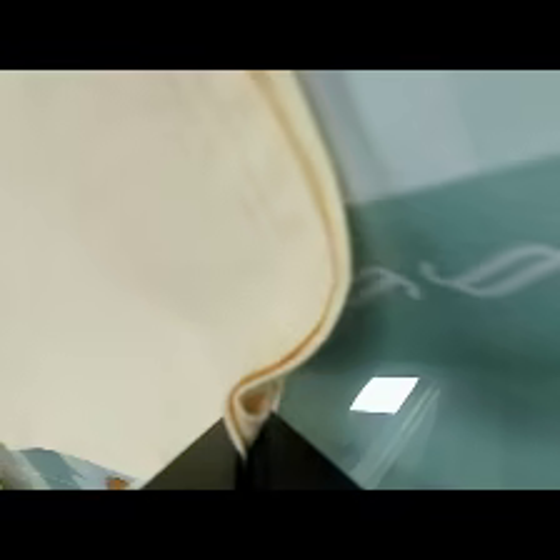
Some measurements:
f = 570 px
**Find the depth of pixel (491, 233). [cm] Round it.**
12 cm

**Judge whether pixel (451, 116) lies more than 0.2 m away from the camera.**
no

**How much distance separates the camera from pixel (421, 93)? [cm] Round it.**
11 cm

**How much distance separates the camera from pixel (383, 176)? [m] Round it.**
0.13 m

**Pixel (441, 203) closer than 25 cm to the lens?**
yes

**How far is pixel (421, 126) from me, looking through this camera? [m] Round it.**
0.11 m

